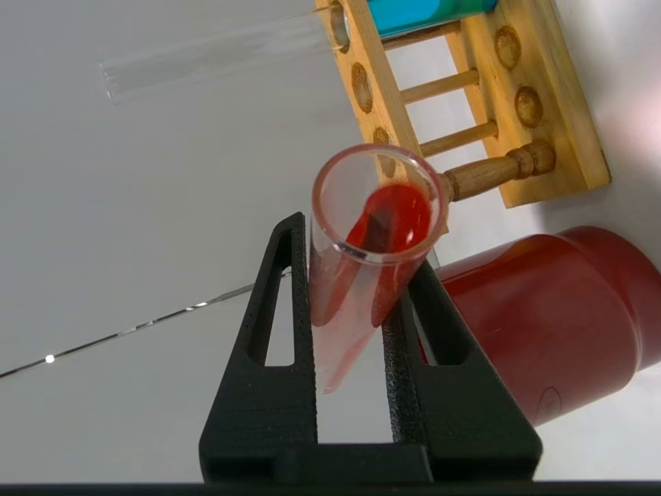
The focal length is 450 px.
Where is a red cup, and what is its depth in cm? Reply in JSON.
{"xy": [555, 317], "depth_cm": 17.6}
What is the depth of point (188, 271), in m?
0.389
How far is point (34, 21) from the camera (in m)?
0.373
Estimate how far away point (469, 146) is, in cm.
29.6
